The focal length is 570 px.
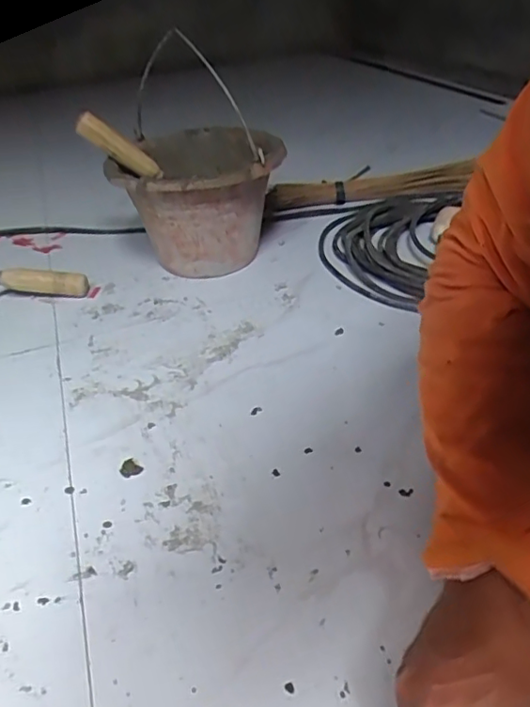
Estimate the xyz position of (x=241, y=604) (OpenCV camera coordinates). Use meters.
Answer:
(-0.018, 0.192, 0.432)

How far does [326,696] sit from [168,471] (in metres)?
0.244

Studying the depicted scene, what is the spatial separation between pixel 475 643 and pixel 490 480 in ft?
0.273

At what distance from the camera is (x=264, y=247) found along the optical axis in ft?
3.039

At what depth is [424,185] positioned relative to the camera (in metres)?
1.077

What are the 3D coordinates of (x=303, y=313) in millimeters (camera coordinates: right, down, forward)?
(53, -54, 767)

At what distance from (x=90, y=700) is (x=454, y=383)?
32.2 centimetres

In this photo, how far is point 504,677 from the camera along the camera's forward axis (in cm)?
27.6

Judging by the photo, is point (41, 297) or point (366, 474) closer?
point (366, 474)

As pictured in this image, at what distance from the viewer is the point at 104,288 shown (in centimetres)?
87.0

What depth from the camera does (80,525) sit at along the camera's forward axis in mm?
505

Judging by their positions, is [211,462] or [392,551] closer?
[392,551]

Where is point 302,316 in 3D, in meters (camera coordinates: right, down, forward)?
(0.050, -0.050, 0.760)

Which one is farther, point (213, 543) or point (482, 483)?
point (213, 543)

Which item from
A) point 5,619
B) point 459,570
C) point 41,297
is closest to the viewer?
point 459,570

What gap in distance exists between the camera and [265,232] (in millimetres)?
965

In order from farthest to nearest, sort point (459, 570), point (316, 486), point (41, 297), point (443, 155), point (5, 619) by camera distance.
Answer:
point (443, 155), point (41, 297), point (316, 486), point (5, 619), point (459, 570)

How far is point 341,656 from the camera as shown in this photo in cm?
39.5

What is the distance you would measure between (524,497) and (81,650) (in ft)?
1.067

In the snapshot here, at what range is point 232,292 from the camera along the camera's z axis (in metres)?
0.813

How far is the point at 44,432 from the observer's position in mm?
606

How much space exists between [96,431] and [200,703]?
11.86 inches

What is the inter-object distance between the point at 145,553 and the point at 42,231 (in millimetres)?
811
